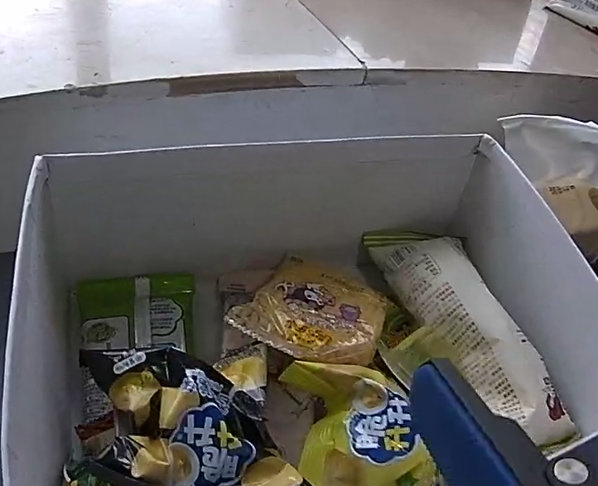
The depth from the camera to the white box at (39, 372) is 200 millimetres.
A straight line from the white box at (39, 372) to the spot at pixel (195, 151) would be 141 millimetres long.
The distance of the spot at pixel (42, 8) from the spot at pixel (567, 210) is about 457 millimetres.
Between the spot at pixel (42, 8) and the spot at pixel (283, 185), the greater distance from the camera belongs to the spot at pixel (42, 8).
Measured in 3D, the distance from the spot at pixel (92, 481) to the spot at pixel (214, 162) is 177 millimetres.
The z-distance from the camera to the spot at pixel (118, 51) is 315 millimetres.
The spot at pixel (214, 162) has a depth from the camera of 277 millimetres.
